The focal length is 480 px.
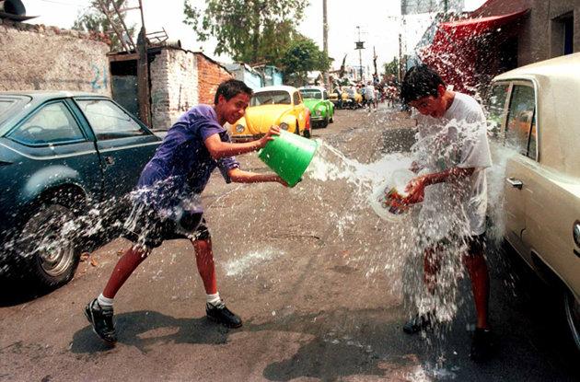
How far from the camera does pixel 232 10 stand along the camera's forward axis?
40500 mm

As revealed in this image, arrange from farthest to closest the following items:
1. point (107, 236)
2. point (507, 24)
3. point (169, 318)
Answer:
point (507, 24) > point (107, 236) > point (169, 318)

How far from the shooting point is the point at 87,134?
5000 millimetres

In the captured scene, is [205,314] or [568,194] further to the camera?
[205,314]

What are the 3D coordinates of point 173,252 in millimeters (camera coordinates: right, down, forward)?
(-1245, 659, 5156)

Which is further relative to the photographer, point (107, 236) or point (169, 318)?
point (107, 236)

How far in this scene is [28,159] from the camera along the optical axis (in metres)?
4.11

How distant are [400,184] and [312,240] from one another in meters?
2.37

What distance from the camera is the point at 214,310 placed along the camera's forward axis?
3.53 meters

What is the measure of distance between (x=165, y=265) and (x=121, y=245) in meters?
1.10

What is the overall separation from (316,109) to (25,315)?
58.3ft

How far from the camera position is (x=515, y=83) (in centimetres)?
392

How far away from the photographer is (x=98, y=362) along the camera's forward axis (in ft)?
10.2

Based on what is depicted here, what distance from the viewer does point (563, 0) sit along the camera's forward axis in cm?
1037

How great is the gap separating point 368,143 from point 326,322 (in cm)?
1079

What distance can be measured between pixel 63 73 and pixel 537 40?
11627 mm

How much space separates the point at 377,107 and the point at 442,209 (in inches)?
1364

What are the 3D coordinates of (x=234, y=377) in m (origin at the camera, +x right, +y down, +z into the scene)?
(-0.33, 1.10, 2.84)

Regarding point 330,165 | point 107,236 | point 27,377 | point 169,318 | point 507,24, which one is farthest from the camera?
point 507,24

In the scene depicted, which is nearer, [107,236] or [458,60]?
[107,236]

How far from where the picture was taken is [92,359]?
3.15 m

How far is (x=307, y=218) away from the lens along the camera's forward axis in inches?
245

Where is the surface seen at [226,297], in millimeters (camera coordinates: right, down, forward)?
(-531, 885, 4000)
